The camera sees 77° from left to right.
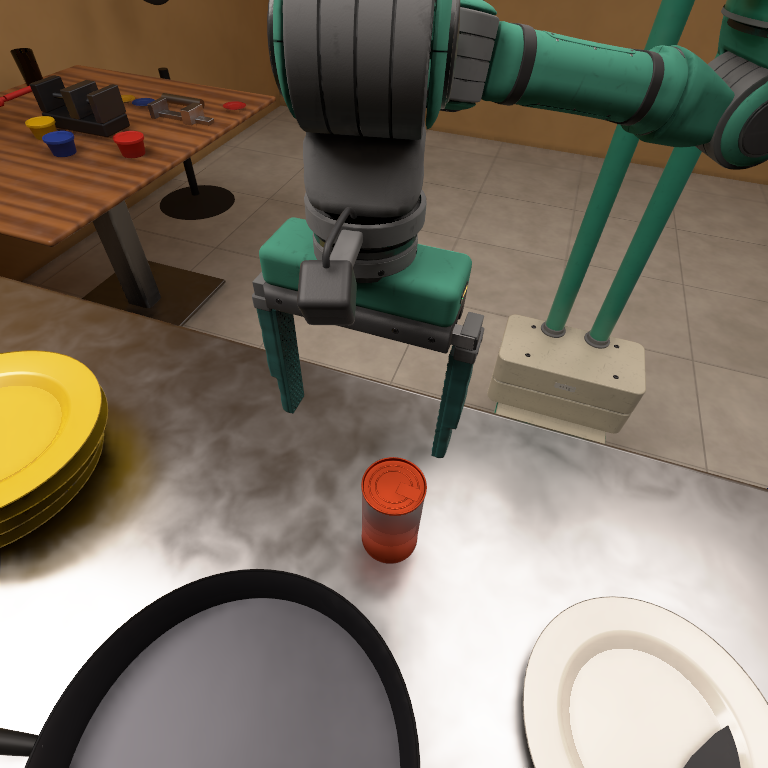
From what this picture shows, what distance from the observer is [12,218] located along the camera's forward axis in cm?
127.7

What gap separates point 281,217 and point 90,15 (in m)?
1.250

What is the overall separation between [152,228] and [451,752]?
9.584ft

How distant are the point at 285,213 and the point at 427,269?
2832 millimetres

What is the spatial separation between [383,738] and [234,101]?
2122 millimetres

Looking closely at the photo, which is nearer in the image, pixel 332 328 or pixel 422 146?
pixel 422 146

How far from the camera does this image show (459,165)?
342.1cm

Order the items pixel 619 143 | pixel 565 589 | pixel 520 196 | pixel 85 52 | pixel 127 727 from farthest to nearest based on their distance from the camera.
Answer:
pixel 520 196 → pixel 85 52 → pixel 619 143 → pixel 565 589 → pixel 127 727

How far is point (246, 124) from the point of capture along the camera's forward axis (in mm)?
3735

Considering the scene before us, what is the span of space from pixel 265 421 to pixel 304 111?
530 mm

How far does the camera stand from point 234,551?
56.8cm

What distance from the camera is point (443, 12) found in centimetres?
19.2

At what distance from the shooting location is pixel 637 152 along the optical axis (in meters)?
3.487

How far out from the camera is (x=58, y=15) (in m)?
2.198

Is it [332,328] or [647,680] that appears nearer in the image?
[647,680]

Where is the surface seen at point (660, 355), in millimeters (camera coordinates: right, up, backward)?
(1225, 126, -2149)

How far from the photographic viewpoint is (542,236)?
2.804 meters

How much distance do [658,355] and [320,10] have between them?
7.610 ft

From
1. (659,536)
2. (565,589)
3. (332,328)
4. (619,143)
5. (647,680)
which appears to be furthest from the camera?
(332,328)

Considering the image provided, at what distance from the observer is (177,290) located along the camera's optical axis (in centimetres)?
232.1

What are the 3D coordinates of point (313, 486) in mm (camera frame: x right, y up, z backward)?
(-91, -133, -629)

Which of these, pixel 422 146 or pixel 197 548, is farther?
pixel 197 548

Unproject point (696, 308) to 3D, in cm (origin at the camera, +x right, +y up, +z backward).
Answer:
(153.9, 37.2, -238.9)
